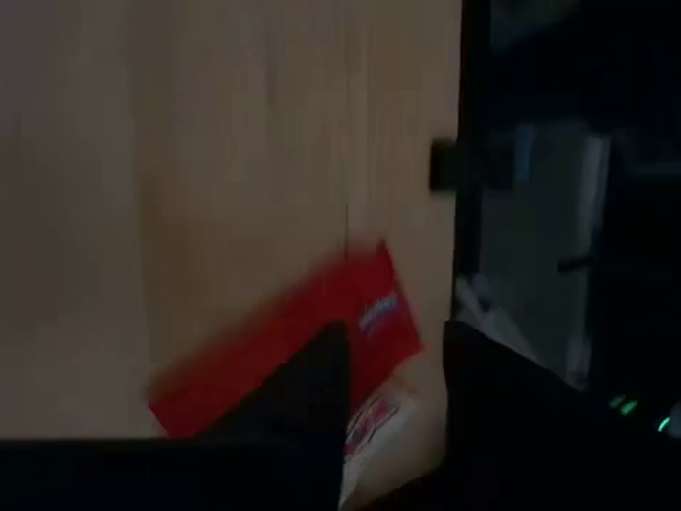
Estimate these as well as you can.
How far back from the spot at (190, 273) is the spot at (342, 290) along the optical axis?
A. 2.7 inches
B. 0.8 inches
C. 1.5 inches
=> C. 1.5 inches
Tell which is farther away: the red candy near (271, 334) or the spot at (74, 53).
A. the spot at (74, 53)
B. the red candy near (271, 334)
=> B. the red candy near (271, 334)
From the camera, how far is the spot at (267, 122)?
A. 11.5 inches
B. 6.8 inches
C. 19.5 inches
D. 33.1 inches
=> B. 6.8 inches
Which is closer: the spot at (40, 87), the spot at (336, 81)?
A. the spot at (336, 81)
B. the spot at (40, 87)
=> B. the spot at (40, 87)
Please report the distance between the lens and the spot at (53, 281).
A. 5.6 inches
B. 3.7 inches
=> A. 5.6 inches
